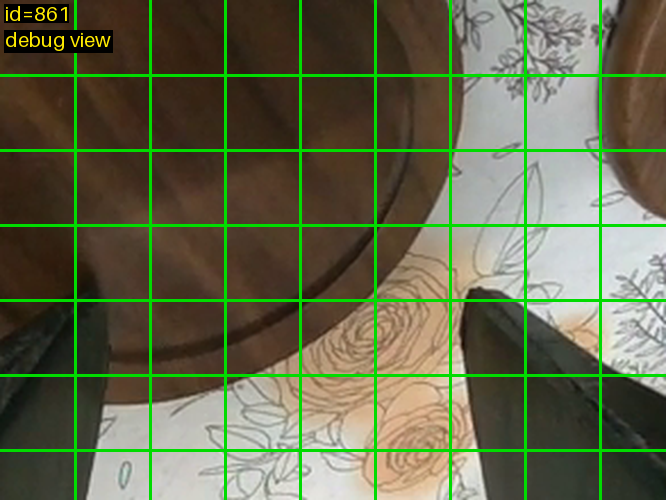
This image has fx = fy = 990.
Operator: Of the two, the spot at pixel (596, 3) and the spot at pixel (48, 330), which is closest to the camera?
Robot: the spot at pixel (48, 330)
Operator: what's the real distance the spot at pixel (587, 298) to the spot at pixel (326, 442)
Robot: 6.5 cm
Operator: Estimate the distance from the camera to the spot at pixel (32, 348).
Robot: 11.4 cm
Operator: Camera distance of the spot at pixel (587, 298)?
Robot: 21.8 cm
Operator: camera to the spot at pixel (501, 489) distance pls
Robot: 12.5 cm
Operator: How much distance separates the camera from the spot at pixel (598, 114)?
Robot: 18.3 cm
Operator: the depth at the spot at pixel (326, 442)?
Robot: 20.7 cm
